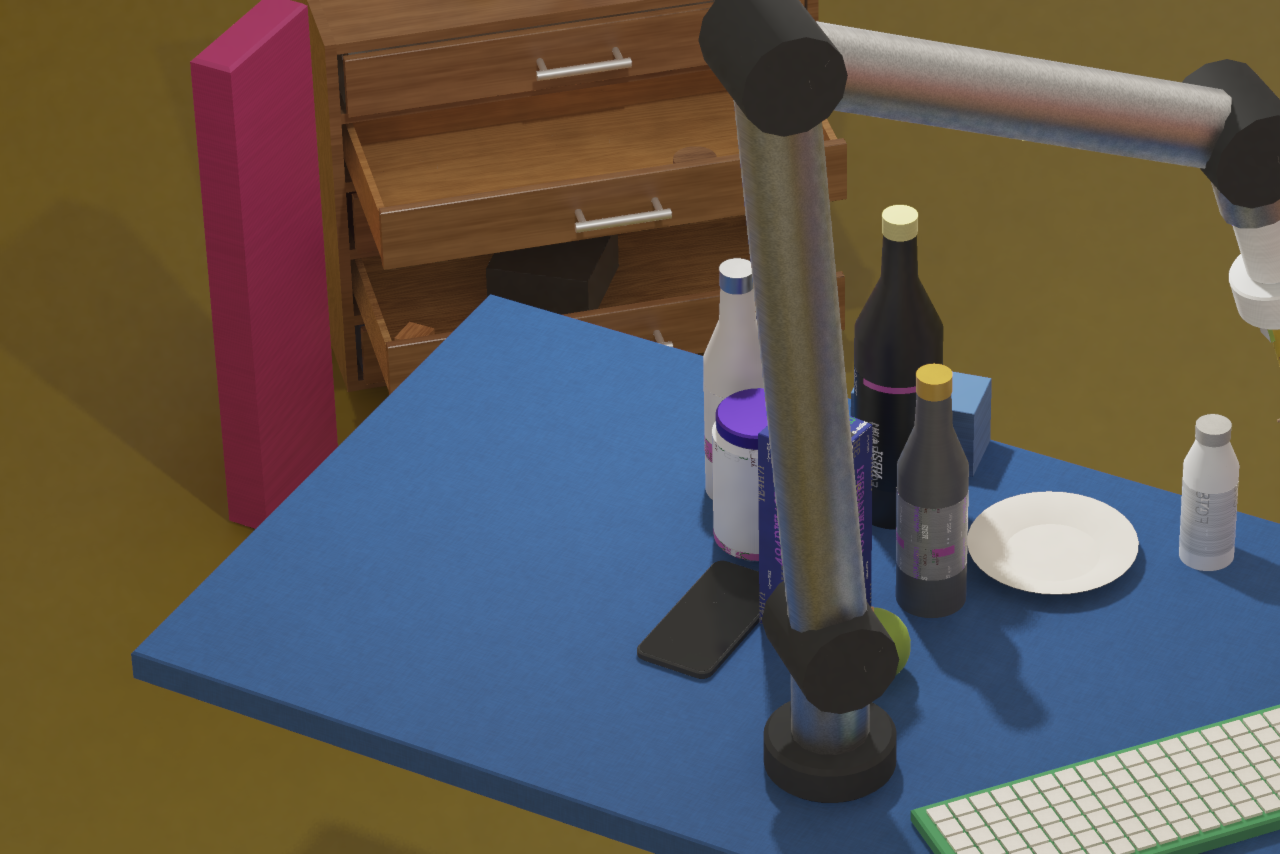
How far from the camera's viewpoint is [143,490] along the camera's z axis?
220.32 inches

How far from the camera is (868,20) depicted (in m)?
6.393

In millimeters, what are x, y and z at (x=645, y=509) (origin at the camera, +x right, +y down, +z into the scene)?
(5, 72, 4376)

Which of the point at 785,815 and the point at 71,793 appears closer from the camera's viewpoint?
the point at 785,815

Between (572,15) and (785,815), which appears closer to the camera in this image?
(785,815)

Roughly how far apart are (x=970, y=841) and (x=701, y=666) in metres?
0.321

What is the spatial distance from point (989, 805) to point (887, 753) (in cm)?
9.5

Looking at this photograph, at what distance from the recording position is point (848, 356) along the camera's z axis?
5.781 m

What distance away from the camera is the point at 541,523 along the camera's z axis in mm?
4362

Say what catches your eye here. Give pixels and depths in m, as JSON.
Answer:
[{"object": "bottle", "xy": [932, 504], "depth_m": 4.171}]

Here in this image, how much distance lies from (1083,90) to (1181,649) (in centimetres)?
62.0

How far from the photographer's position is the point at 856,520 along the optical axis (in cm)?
392.8

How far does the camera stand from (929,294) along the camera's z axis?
5881mm

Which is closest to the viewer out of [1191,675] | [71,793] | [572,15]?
[1191,675]

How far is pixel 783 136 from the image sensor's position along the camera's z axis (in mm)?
3664

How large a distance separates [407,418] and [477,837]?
73.7 centimetres

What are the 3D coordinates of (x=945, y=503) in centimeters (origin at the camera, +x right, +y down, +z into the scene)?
(25.4, 6.4, 417.3)

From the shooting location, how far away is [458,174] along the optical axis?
558.6cm
